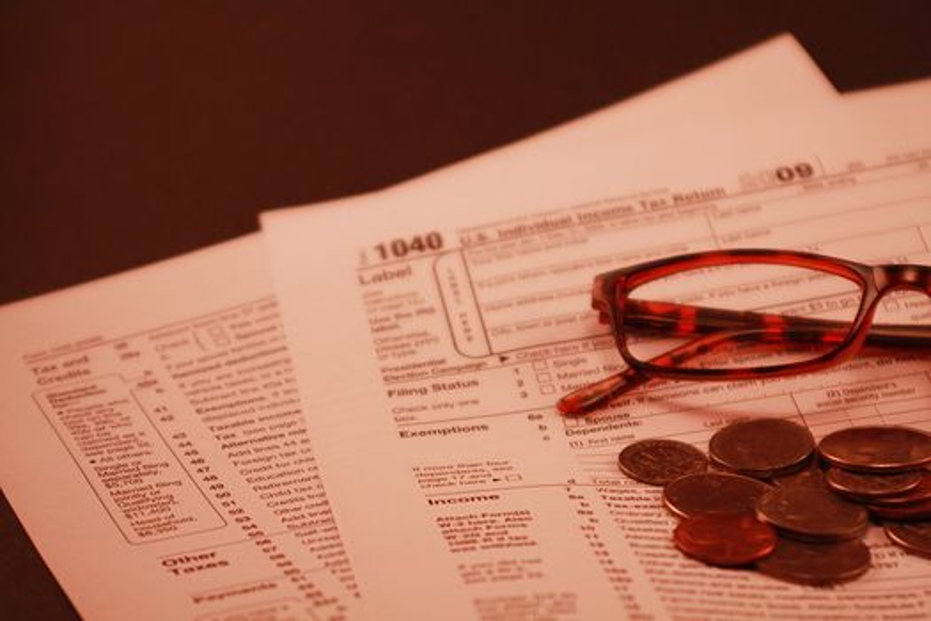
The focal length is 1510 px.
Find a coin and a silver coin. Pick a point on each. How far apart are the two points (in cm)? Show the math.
Coin: at (816, 561), depth ≈ 27.6 cm
Silver coin: at (813, 513), depth ≈ 28.4 cm
Difference in the image plane ≈ 0.8 cm
Depth difference = 28.4 - 27.6 = 0.8 cm
Straight-line distance = √(difference in the image plane² + depth difference²) = √(0.8² + 0.8²) = 1.1 cm
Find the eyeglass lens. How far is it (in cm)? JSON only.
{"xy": [738, 316], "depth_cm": 33.8}
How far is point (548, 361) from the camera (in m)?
0.337
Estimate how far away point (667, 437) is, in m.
0.315
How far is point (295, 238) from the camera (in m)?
0.368
